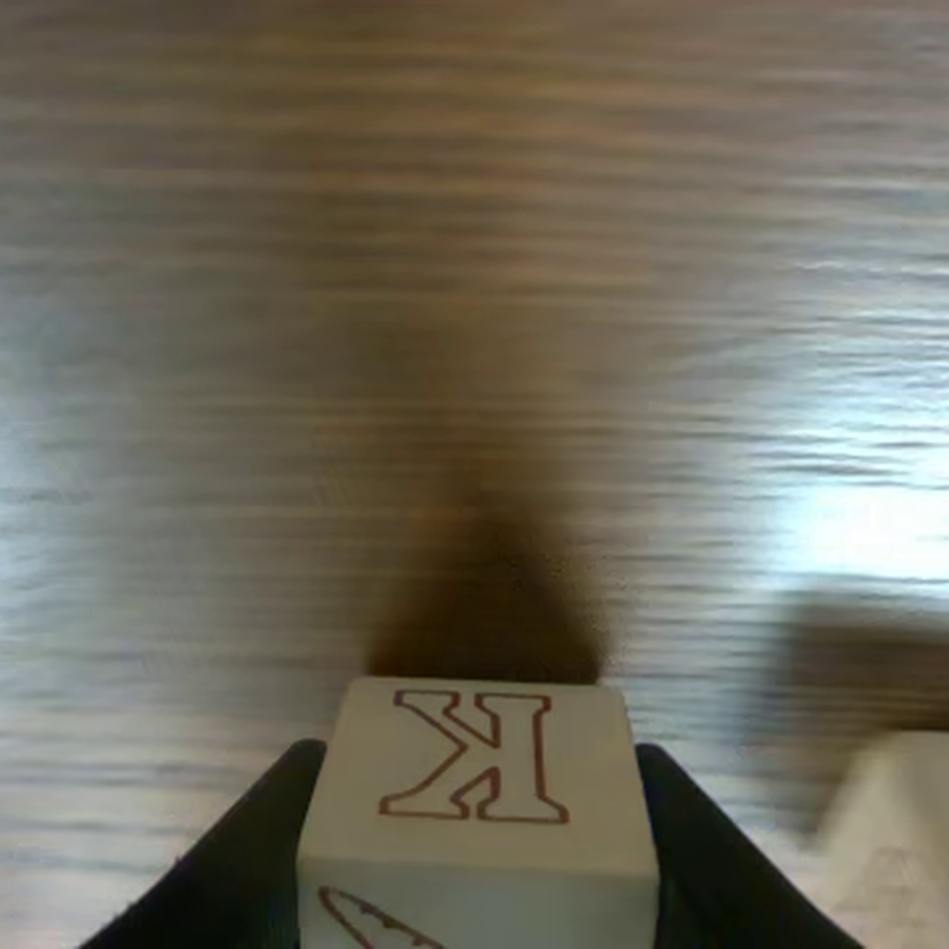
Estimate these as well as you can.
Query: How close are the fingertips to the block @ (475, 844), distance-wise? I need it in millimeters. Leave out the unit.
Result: 23
